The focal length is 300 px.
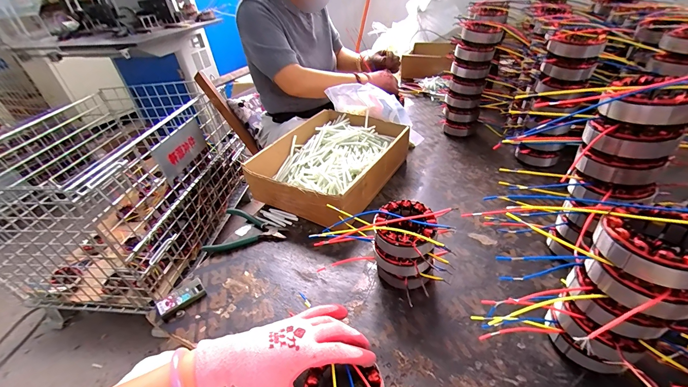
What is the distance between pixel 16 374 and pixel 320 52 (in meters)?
1.50

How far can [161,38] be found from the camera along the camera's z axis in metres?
1.43

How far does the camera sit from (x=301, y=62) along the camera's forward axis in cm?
89.9

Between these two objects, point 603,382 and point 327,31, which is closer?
point 603,382

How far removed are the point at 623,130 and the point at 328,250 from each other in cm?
43.0

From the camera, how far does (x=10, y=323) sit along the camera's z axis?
3.736 feet

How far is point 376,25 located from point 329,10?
0.52m

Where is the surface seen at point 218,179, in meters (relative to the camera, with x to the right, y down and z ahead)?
(-0.520, -0.060, 1.251)

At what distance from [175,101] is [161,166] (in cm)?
53.2

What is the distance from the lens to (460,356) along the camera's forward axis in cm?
37.7

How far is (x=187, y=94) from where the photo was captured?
1.34 meters

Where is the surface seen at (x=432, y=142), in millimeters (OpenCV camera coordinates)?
(236, -138, 808)

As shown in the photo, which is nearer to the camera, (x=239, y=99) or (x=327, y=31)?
(x=327, y=31)

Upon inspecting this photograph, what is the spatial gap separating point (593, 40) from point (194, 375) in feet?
2.51

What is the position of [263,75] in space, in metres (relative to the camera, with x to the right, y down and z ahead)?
(-0.249, -0.365, 0.936)

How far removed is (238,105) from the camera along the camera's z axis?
1132 millimetres

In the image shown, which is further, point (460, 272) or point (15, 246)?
point (15, 246)

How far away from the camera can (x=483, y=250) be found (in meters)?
0.51

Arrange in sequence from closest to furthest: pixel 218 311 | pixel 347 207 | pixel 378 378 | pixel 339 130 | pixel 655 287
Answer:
pixel 655 287 < pixel 378 378 < pixel 218 311 < pixel 347 207 < pixel 339 130

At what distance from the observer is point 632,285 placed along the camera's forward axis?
279 millimetres

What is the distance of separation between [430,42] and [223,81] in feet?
2.91

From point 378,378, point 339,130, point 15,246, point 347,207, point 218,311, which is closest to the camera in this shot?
point 378,378

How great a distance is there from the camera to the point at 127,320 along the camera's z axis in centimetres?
106.4
